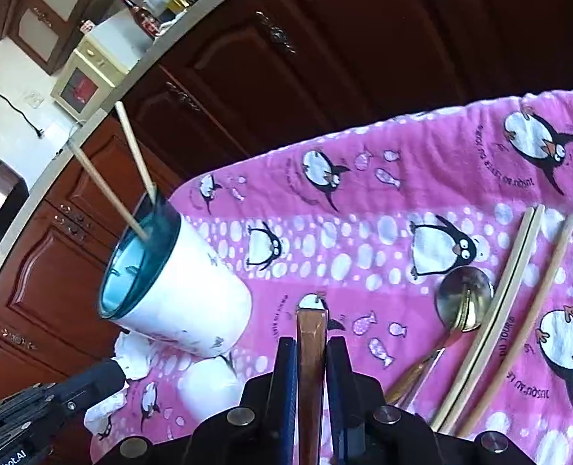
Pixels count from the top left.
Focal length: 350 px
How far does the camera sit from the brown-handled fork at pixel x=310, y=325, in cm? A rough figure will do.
11 cm
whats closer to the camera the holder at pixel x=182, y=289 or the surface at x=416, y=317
the surface at x=416, y=317
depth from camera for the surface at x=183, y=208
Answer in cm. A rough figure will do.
48 cm
